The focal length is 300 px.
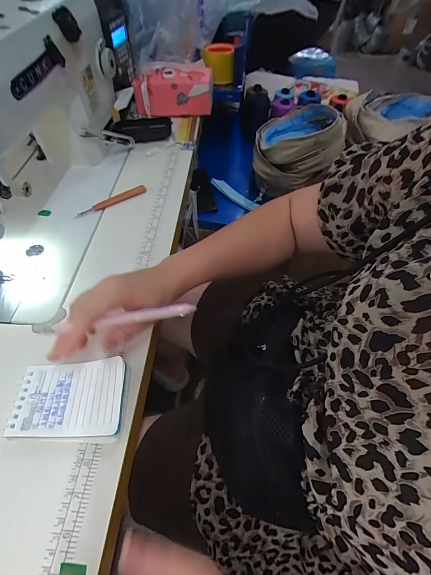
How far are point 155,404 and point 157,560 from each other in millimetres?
782

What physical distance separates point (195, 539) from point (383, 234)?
1.639 feet

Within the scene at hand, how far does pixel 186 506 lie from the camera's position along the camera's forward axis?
0.47m

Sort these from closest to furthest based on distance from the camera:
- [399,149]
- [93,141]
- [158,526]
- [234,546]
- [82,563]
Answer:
[82,563]
[399,149]
[234,546]
[158,526]
[93,141]

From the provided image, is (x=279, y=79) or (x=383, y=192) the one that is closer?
(x=383, y=192)

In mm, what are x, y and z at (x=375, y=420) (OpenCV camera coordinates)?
(117, 97, 218)

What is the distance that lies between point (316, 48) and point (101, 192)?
233.9 centimetres

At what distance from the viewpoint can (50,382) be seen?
1.005ft

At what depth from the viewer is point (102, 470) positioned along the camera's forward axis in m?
0.27

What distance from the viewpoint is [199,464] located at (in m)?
0.40

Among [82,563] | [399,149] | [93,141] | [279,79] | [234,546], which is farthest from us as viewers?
[279,79]

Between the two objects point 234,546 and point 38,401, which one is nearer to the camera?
point 38,401

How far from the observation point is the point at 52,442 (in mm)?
283

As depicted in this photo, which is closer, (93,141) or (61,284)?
(61,284)

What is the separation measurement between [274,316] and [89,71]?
49.1 cm

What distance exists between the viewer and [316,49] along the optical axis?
6.904 ft

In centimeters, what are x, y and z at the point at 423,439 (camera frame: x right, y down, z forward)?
(13.1, 9.6, 18.8)

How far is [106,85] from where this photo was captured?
21.62 inches

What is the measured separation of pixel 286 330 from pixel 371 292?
0.13 m

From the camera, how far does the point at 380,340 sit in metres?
0.23

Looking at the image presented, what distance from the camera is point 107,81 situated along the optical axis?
54.4 centimetres

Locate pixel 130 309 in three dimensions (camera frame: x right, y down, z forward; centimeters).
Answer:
(-8.3, 2.1, 29.4)

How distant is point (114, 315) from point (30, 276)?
0.669ft
